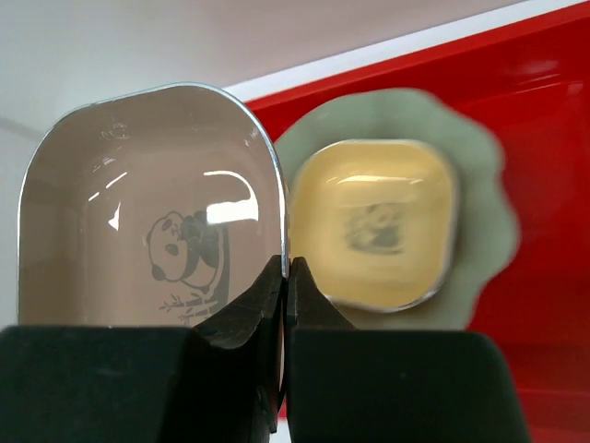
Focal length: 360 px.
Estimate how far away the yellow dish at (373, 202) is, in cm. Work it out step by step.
Real size ≈ 14.8 cm
Edges: (373, 140), (373, 309)
Size in the image = 309 - 140 = 169 px
Depth = focal length · real size / size in the image = 360 · 14.8 / 169 = 31.5 cm
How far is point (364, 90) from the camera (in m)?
0.323
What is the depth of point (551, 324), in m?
0.280
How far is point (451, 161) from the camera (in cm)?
29.2
